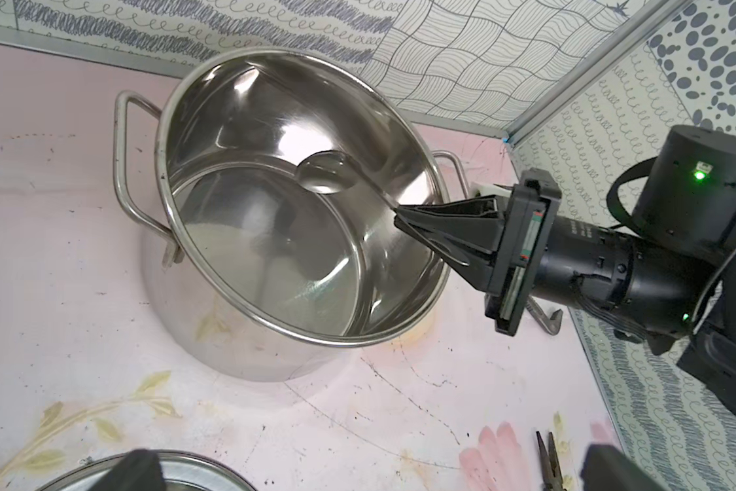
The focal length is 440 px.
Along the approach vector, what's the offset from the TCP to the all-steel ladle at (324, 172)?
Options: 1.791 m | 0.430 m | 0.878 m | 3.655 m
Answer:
0.430 m
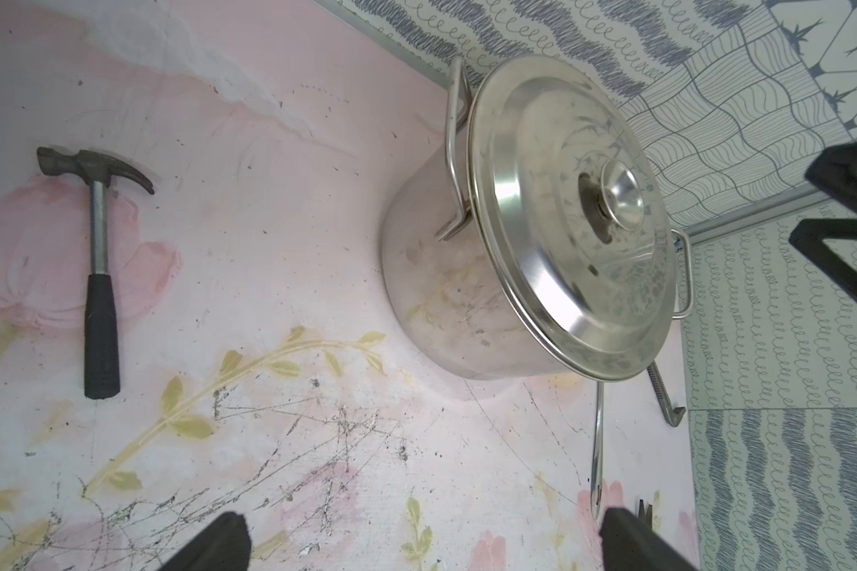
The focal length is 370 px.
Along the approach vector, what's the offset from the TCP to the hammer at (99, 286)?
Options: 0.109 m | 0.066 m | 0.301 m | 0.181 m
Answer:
0.181 m
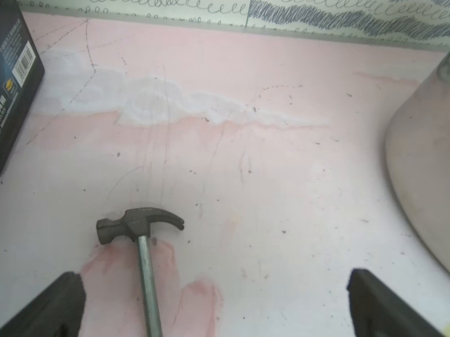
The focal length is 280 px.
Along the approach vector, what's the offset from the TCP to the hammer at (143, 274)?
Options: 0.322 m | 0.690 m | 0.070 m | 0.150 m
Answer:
0.070 m
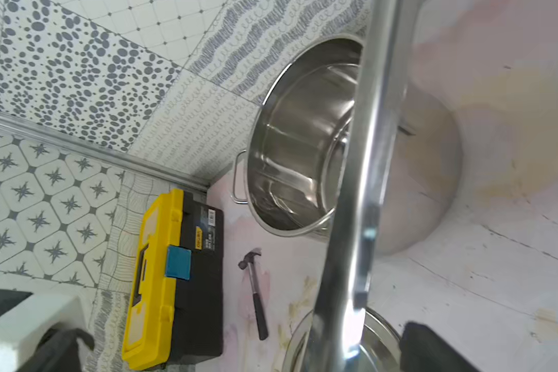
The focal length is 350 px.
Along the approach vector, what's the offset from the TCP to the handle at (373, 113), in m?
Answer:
0.016 m
